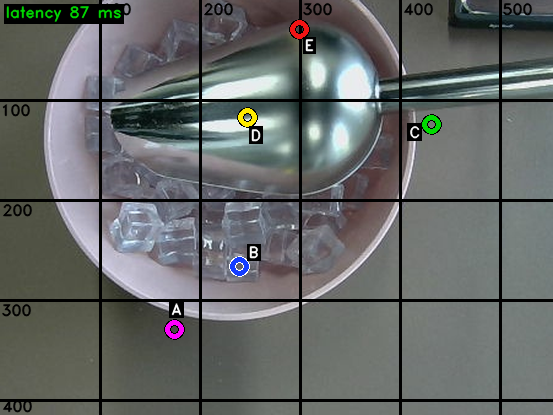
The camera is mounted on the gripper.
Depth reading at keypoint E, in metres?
About 0.296 meters.
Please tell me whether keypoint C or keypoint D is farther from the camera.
Keypoint C.
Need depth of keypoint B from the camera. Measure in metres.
About 0.347 meters.
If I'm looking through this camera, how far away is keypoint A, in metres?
About 0.398 meters.
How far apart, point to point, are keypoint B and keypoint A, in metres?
About 0.086 meters.
